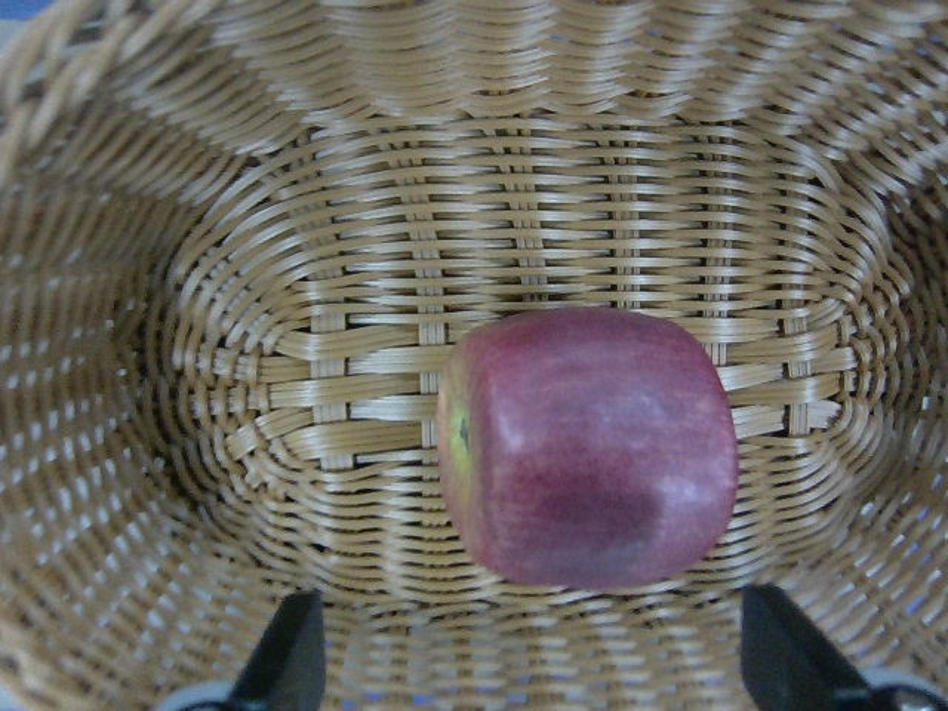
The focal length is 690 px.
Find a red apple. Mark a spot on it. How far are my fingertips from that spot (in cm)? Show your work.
Where the fingertips would meet: pixel (527, 603), depth ≈ 16.0 cm
Red apple: pixel (587, 443), depth ≈ 15.8 cm
Forward = object depth - fingertip depth = 15.8 - 16.0 = -0.2 cm
Right of the fingertips ≈ 1.4 cm
Down from the fingertips ≈ -3.7 cm
Straight-line distance = √(forward² + right² + down²) = √((-0.2)² + 1.4² + (-3.7)²) = 4.0 cm
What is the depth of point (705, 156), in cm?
22.6
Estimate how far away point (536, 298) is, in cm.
22.3
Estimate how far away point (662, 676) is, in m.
0.233
